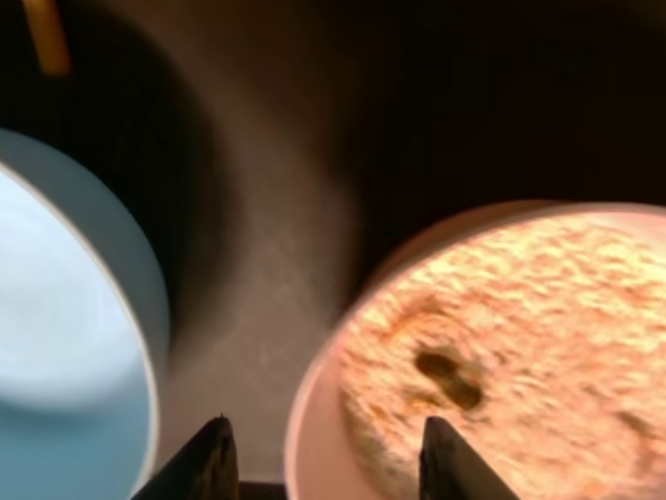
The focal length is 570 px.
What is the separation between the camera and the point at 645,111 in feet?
0.46

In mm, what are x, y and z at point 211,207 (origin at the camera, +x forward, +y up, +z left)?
(154, 11, 33)

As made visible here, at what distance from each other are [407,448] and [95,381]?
9.7 centimetres

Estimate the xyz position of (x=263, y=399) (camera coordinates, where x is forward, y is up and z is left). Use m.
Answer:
(0.174, -0.046, 0.021)

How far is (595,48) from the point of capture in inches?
5.40

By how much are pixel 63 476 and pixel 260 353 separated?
6.8 centimetres

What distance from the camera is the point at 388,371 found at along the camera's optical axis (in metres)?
0.16

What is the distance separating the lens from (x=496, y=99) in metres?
0.14

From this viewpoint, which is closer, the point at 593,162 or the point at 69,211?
the point at 69,211

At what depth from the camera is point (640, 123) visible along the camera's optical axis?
14.3 centimetres

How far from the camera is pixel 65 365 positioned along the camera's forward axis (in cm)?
17.2

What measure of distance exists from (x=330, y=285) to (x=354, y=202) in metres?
0.03

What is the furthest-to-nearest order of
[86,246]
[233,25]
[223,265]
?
[223,265]
[233,25]
[86,246]

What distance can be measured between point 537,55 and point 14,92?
13.2cm

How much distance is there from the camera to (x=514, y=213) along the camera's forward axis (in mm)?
147

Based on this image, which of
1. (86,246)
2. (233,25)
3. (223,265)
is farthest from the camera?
(223,265)

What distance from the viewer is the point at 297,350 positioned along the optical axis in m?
0.17

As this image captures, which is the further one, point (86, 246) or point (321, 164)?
point (321, 164)

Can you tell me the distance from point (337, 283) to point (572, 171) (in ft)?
0.22

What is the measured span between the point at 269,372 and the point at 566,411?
3.36 inches

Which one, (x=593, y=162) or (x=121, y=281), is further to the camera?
(x=593, y=162)

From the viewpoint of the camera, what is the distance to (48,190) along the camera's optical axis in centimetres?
11.5

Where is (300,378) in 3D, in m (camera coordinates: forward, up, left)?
(0.171, -0.039, 0.010)
